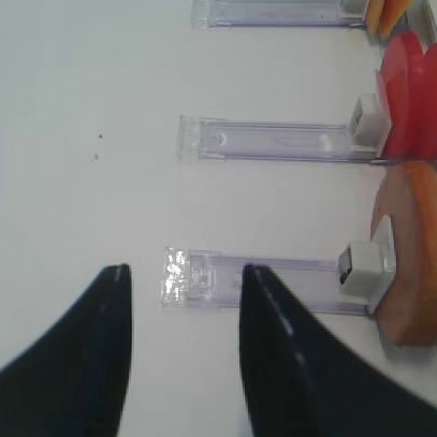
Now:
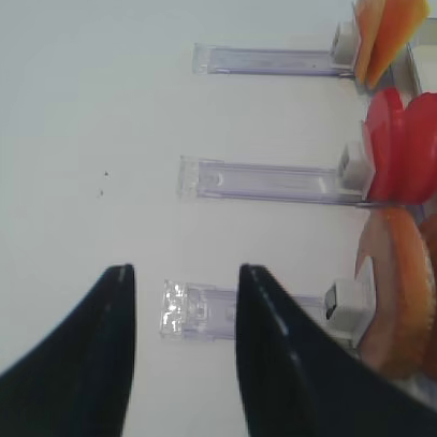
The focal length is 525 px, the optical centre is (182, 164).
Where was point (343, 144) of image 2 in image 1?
[355, 97]
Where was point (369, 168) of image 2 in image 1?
[385, 121]
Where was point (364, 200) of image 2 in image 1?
[379, 156]
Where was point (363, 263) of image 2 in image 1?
[380, 223]
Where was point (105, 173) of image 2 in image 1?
[100, 136]
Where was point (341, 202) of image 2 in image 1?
[354, 160]
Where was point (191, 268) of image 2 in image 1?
[194, 234]
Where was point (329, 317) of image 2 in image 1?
[343, 281]
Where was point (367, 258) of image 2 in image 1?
[385, 217]
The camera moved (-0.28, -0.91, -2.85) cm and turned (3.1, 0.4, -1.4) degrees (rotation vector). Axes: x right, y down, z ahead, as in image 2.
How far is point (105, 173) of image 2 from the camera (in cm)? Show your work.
Match in image 1: (100, 136)
Lens distortion: small
With the camera's turn undone = (100, 136) rotated by (-3.1, -0.4, 1.4) degrees = (97, 162)
Disparity in y = 162 - 173 = -11 px
Pixels from centre = 162 - 164 = -2 px
Depth = (focal length * move down - pixels from centre * move ahead) / disparity = (525 * (-0.91) - (-2) * (-2.85)) / (-11) = (-477.75 - 5.7) / (-11) = -483.45 / (-11) = 43.9 cm
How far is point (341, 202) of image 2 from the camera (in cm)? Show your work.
Match in image 1: (354, 160)
Lens distortion: small
With the camera's turn undone = (354, 160) rotated by (-3.1, -0.4, 1.4) degrees = (350, 193)
Disparity in x = 350 - 341 = 9 px, too small to triangulate
Depth by eye: about 41.2 cm
